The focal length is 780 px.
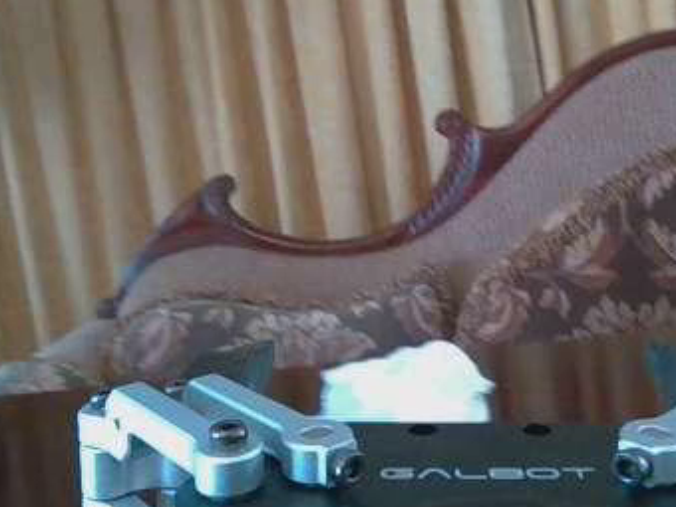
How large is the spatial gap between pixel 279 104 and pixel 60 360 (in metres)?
1.024

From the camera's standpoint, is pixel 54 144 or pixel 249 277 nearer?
pixel 249 277

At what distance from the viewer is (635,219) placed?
1.402 meters

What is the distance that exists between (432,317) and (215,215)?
59.3 centimetres

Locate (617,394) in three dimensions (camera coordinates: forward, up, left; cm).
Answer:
(47.1, -8.7, -17.1)

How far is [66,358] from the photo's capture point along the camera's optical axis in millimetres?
1659

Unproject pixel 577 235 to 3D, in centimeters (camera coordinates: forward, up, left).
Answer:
(145.0, 3.3, -45.6)

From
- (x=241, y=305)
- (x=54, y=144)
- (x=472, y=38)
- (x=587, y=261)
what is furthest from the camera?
(x=54, y=144)

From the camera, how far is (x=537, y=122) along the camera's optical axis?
1697mm

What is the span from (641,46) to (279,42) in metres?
1.094

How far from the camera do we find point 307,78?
229.3 cm

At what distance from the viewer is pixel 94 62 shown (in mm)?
2420

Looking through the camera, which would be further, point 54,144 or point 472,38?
point 54,144

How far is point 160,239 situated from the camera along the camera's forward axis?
75.05 inches

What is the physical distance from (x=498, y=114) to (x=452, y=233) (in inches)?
22.41

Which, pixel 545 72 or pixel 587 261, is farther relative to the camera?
pixel 545 72

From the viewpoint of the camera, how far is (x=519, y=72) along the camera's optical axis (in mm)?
2132

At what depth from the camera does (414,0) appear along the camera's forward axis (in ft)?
7.089

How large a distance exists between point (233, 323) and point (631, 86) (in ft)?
3.191

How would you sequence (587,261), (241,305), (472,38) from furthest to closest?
(472,38) > (241,305) > (587,261)

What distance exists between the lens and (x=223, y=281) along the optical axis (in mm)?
1791

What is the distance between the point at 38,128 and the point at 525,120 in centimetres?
155.9

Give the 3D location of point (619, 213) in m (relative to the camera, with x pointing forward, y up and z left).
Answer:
(1.415, 0.073, -0.526)
